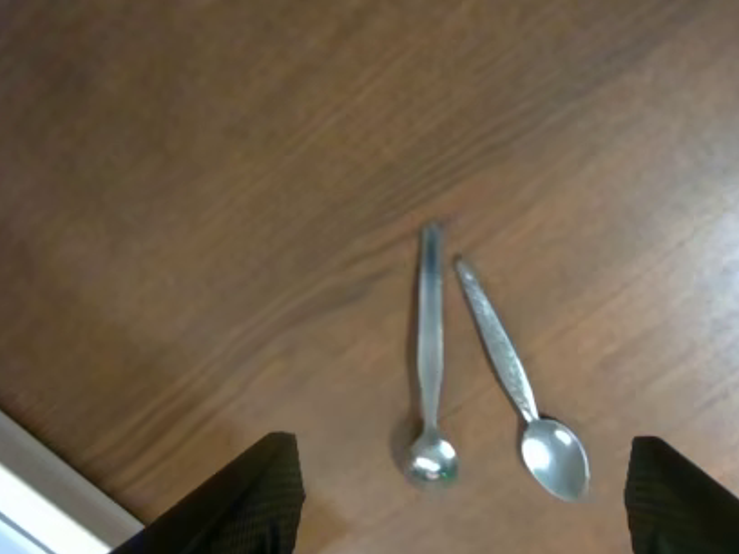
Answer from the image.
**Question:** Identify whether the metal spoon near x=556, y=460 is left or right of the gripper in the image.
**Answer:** right

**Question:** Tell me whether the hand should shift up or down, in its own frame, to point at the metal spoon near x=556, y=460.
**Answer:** down

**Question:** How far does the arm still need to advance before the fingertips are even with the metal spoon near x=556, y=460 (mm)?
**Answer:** 149

